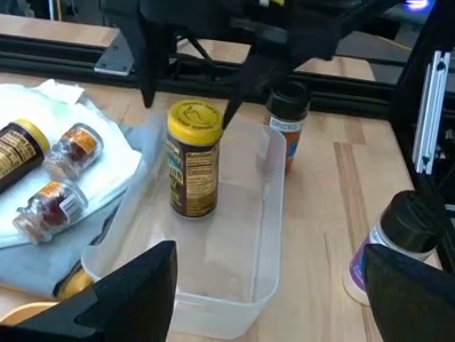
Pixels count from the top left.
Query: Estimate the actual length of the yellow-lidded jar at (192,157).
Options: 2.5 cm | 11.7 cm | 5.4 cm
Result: 11.7 cm
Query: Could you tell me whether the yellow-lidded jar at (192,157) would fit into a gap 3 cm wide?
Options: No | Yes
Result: No
